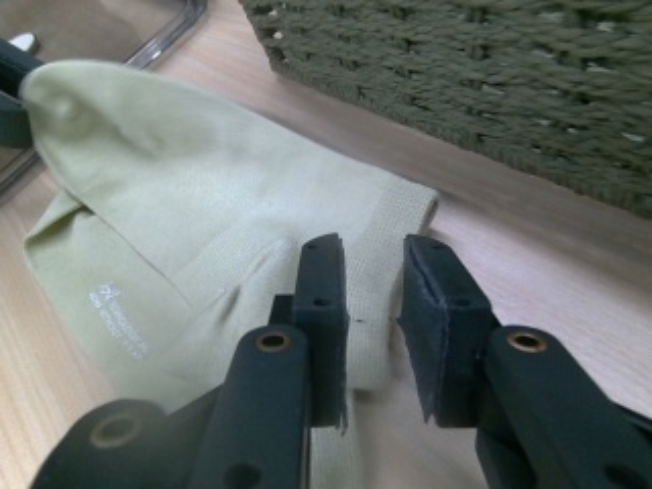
Relative to the camera, the point at (56,310) sits at a depth of 7 in.
Between the point at (200,143) and the point at (272,463), the lens is nearest to the point at (272,463).
Taking depth into account, the point at (200,143) and the point at (190,49) are 4 in apart.
